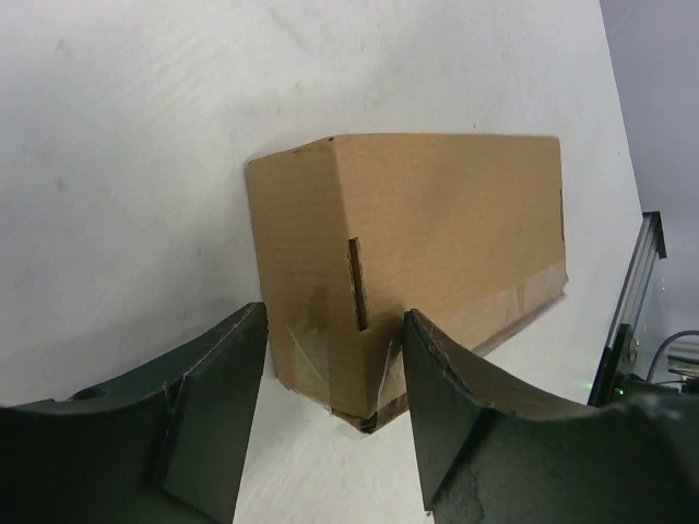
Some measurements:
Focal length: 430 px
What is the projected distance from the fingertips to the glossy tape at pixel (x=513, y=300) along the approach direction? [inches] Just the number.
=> 1.7
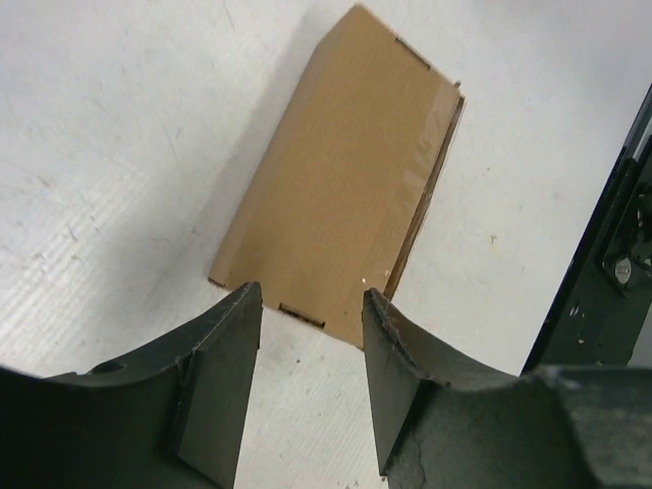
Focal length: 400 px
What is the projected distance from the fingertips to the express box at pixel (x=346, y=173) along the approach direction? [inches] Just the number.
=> 3.7
